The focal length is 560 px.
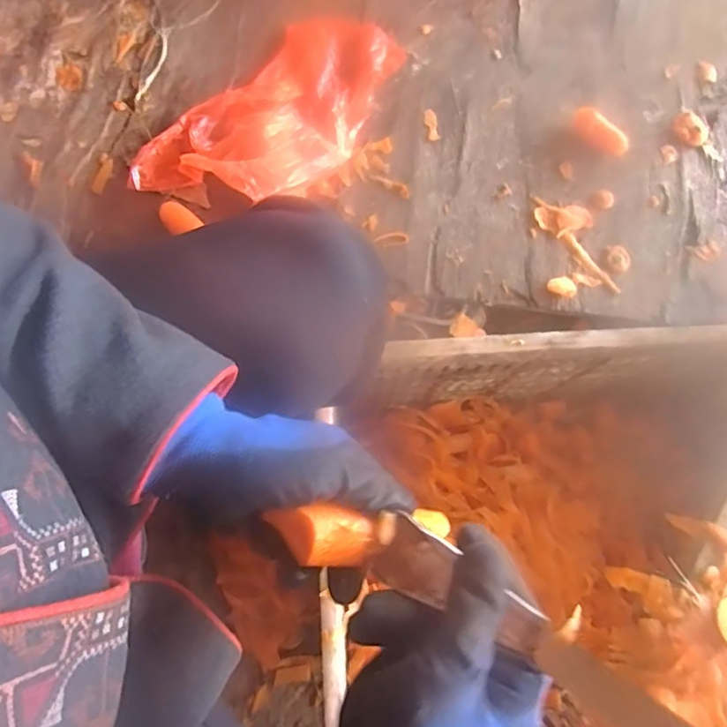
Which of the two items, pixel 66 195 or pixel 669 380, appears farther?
pixel 669 380

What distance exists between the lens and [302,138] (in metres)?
0.493

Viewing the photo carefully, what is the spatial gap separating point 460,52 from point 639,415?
1.667 feet

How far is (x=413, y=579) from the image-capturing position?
0.978 feet

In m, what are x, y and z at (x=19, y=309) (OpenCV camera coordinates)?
(-0.166, -0.026, 0.271)

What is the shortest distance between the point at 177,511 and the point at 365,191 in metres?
0.464

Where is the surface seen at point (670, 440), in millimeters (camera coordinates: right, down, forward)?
(402, 101, 732)

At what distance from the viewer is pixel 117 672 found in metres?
0.244

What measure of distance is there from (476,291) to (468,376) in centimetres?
11.2

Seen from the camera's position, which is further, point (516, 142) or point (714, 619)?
point (516, 142)

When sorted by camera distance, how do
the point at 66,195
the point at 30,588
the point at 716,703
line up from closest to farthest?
the point at 30,588 → the point at 716,703 → the point at 66,195

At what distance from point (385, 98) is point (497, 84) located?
116 mm

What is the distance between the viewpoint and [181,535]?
716mm

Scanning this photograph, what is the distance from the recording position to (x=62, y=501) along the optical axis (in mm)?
251

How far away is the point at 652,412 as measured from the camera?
751mm

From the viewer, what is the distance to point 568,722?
0.506 meters

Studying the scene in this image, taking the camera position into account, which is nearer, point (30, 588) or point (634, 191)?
point (30, 588)

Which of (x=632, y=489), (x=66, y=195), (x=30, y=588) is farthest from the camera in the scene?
(x=632, y=489)

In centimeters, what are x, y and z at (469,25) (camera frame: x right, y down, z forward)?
(11.0, -35.0, 57.8)

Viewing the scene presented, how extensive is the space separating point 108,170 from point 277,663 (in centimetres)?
60.6

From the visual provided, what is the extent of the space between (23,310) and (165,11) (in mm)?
444

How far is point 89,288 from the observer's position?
29.4 centimetres

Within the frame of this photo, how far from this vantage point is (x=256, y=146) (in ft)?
1.582
